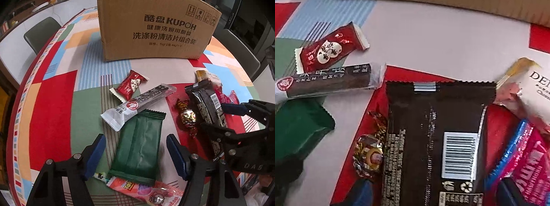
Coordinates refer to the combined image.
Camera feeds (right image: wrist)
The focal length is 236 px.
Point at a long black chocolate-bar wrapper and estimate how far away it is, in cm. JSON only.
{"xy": [434, 179], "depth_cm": 11.3}
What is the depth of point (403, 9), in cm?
19.5
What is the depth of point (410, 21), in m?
0.189
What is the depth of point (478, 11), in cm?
18.8
